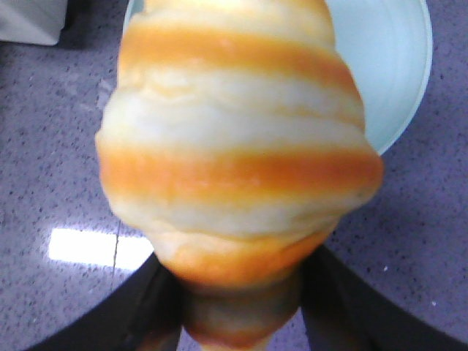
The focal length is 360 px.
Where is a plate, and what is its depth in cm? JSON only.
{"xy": [384, 36], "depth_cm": 25.0}
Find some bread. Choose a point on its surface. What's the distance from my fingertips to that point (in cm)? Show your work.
Where the fingertips would meet: at (240, 265), depth ≈ 11.7 cm
Bread: at (236, 153), depth ≈ 7.7 cm
Forward = object depth - fingertip depth = 7.7 - 11.7 = -4.0 cm
Right of the fingertips ≈ -0.2 cm
Down from the fingertips ≈ -3.5 cm
Distance = √(forward² + right² + down²) = √((-4.0)² + (-0.2)² + (-3.5)²) = 5.3 cm
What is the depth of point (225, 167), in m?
0.08
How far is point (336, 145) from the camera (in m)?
0.08
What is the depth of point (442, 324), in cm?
24.2
